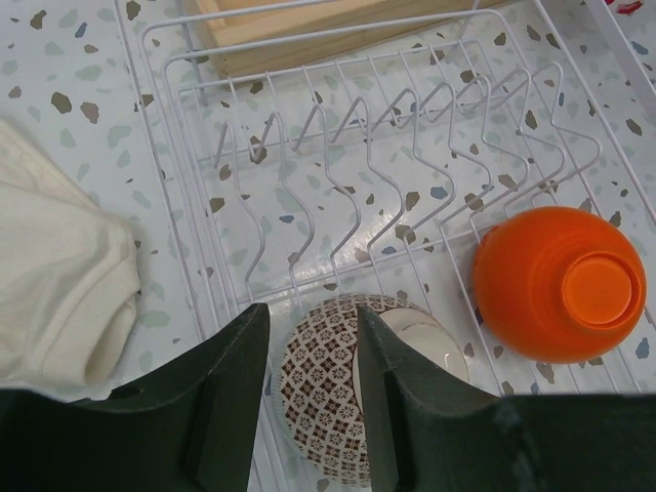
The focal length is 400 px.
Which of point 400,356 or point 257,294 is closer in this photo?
point 400,356

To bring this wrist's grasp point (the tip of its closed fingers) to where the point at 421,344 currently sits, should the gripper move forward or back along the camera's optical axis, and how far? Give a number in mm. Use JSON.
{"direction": "forward", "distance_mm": 60}

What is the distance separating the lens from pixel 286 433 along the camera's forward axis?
8.71 inches

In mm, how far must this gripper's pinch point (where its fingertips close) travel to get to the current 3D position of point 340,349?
64

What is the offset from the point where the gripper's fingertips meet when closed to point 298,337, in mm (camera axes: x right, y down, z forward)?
(-12, 26, 81)

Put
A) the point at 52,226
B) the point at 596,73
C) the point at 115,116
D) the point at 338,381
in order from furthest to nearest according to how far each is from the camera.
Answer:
the point at 596,73
the point at 115,116
the point at 52,226
the point at 338,381

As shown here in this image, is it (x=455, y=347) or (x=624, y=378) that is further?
(x=624, y=378)

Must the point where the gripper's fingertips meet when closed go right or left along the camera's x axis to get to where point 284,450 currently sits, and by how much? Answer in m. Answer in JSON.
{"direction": "left", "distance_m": 0.026}

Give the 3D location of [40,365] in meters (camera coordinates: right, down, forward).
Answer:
(-0.170, 0.067, 0.228)

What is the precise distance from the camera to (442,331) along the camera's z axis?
8.49 inches

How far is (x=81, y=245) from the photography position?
0.838ft

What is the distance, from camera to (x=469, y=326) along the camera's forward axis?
314mm

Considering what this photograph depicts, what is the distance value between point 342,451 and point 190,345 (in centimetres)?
13.8

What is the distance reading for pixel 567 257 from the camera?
241 mm

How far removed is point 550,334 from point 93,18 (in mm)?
431

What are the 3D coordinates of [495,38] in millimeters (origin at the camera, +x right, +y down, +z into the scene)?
(162, -213, 399)

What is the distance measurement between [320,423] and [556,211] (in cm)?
20.7

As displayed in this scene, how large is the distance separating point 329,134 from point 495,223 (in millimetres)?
162

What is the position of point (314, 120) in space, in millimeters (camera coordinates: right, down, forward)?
(-18, -111, 343)

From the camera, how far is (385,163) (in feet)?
1.121

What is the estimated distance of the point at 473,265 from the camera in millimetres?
328

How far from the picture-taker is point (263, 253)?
30.5cm

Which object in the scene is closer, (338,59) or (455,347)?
(455,347)

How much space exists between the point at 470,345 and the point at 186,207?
0.244 m

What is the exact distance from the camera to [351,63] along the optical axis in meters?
0.356

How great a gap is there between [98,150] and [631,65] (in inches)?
15.15

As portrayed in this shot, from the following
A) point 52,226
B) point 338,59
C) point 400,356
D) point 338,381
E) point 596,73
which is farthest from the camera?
point 596,73
